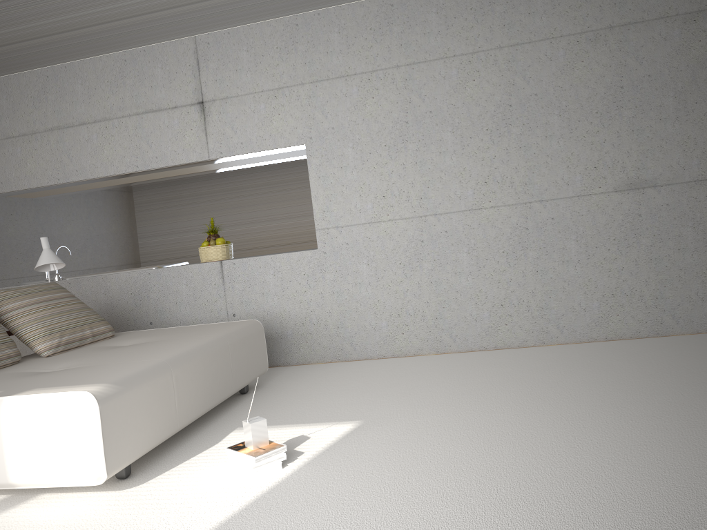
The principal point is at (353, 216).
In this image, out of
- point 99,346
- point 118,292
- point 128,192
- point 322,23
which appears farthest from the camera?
point 128,192

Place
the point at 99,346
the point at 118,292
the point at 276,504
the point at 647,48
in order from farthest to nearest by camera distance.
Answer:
the point at 118,292
the point at 647,48
the point at 99,346
the point at 276,504

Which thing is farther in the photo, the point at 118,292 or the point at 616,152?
the point at 118,292

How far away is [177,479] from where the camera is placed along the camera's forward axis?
9.89 feet

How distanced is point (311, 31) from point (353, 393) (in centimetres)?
317

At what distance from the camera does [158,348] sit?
398 cm

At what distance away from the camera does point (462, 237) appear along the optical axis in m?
5.18

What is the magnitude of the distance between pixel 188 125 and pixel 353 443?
142 inches

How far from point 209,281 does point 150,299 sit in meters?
0.64

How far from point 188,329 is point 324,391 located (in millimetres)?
1226

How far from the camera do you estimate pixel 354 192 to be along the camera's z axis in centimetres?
539

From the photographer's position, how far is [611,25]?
4.93 meters

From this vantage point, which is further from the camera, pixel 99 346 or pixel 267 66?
pixel 267 66

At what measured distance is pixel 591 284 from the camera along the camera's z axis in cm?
495

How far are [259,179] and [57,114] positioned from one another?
4141 mm

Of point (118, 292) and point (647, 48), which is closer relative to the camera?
point (647, 48)

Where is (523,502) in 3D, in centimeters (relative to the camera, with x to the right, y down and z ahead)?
(65, 109, 232)

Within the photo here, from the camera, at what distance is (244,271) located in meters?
5.61

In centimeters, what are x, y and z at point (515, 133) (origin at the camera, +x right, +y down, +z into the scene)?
(135, -69, 509)

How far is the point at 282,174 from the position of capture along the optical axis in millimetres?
9850

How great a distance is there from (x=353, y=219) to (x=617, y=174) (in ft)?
7.25

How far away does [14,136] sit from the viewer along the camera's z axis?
617 centimetres

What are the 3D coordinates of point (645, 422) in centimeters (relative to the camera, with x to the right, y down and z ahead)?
(144, 101, 300)
